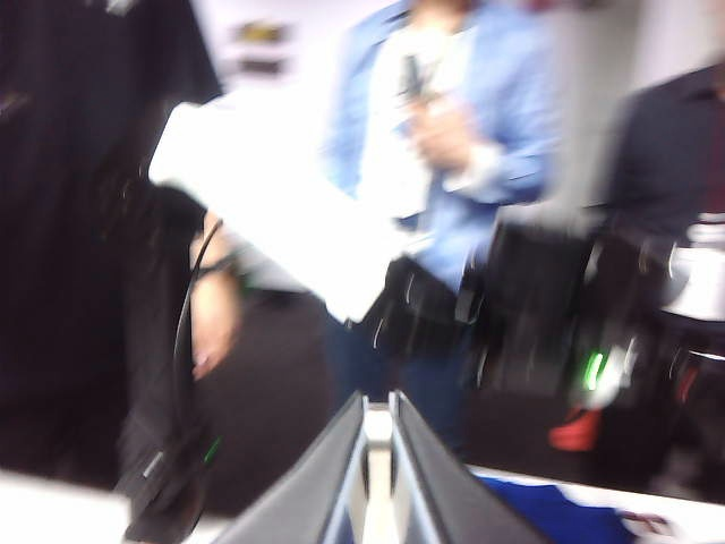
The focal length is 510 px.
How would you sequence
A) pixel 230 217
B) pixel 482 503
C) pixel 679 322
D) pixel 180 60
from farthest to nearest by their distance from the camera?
pixel 180 60, pixel 230 217, pixel 679 322, pixel 482 503

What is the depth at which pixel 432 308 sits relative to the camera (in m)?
0.341

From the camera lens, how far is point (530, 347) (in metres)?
0.337

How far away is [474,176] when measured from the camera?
2.962 feet

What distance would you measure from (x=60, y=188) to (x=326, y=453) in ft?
2.150

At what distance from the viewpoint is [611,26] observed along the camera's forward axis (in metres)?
2.583

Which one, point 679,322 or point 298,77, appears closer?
point 679,322

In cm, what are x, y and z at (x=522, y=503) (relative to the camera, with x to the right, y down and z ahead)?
(19.7, 29.9, 66.3)

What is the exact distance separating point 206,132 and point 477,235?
0.653 metres

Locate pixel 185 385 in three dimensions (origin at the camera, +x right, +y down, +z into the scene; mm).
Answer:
(-185, 116, 520)

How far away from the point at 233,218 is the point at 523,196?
680mm

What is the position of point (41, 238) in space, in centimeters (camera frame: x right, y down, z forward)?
(-38.7, -3.8, 61.1)

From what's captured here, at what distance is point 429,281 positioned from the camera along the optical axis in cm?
34.6

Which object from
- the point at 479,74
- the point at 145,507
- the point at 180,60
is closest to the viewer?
the point at 145,507

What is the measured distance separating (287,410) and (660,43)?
175.6cm

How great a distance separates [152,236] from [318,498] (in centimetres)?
45.6

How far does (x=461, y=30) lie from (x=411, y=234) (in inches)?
15.25

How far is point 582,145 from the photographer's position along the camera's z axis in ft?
8.850

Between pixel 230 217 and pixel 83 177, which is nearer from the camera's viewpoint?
pixel 230 217

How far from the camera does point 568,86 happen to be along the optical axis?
2.662 metres

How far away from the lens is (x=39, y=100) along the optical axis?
22.30 inches

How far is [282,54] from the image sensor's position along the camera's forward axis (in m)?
2.875

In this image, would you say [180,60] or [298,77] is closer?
[180,60]
